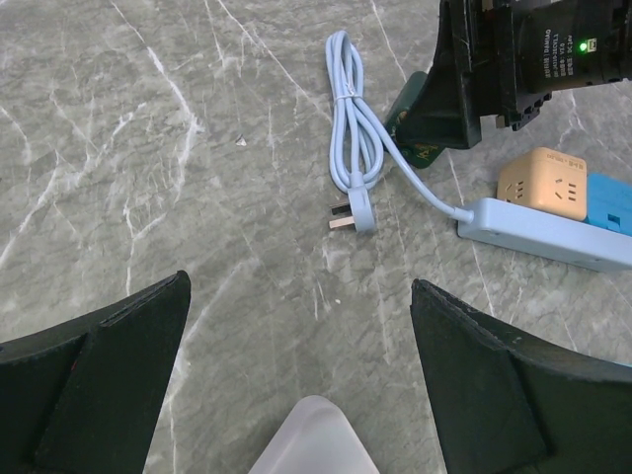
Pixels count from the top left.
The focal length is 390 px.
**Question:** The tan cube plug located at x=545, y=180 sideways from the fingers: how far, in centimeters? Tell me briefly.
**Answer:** 20.2 cm right, more or less.

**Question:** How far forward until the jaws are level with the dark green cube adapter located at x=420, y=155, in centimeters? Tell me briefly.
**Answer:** 20.9 cm from the fingertips.

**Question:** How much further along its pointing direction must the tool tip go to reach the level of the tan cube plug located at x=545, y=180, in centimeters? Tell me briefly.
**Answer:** 17.1 cm in the pointing direction.

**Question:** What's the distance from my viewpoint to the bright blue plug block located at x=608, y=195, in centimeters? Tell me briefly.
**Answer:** Looks like 36.4 cm.

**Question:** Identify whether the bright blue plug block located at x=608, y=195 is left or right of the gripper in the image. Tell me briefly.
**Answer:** It's right for the bright blue plug block located at x=608, y=195.

